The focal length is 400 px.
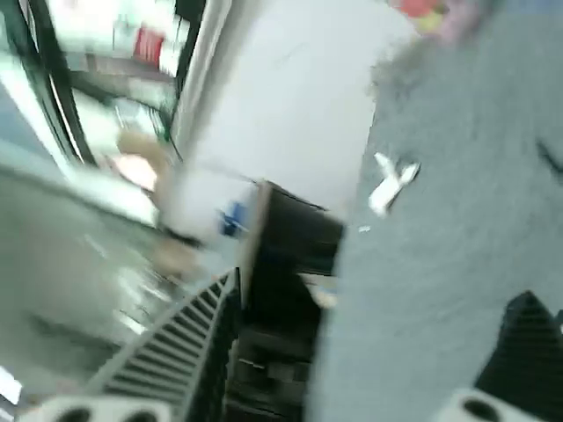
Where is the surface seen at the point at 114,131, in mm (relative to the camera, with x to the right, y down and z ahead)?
(-434, -213, 1048)

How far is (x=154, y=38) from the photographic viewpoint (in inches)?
29.64

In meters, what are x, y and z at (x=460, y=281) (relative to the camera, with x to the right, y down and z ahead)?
(0.137, 0.053, 0.301)

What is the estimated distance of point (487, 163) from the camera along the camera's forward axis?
1.039 feet

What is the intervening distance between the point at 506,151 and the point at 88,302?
62.71 inches

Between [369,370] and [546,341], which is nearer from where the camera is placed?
[546,341]

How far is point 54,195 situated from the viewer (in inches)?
54.18

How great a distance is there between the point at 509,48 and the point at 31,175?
56.36 inches

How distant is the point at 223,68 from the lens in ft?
2.486

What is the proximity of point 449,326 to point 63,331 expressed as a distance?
1.640 metres

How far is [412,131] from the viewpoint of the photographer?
451 millimetres

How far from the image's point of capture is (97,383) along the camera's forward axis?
0.260 feet

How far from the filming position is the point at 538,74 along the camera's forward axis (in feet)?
0.986

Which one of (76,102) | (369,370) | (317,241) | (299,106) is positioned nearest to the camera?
(369,370)

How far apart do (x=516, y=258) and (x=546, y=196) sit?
4.4cm

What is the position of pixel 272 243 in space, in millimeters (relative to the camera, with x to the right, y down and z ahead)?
(-22, 90, 1150)

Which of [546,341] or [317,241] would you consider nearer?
[546,341]

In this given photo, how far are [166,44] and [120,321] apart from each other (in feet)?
3.956

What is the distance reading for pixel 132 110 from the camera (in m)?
0.962

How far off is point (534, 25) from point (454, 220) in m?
0.173

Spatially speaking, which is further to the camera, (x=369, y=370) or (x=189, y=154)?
(x=189, y=154)

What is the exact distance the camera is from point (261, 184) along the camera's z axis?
1.045 m

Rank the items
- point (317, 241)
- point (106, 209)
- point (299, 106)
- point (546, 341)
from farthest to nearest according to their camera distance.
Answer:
1. point (106, 209)
2. point (317, 241)
3. point (299, 106)
4. point (546, 341)
